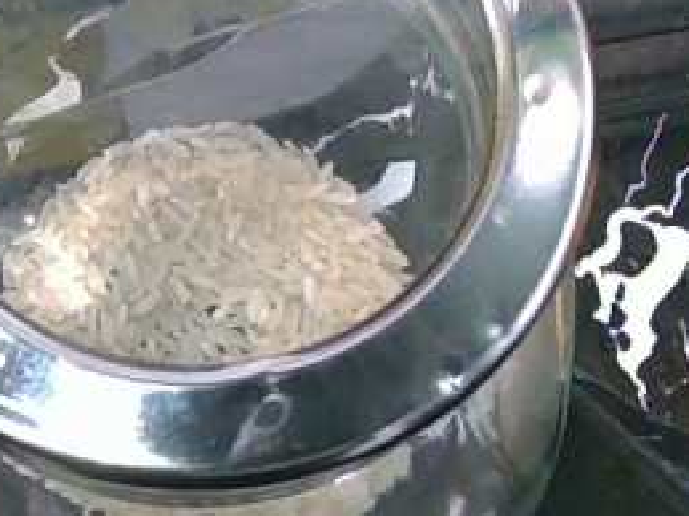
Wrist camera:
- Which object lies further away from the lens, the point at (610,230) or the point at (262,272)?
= point at (610,230)
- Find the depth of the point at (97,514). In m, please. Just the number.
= 0.096
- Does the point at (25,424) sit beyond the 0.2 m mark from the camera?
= no
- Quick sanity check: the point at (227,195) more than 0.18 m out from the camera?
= no
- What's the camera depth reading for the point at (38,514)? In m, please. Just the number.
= 0.097
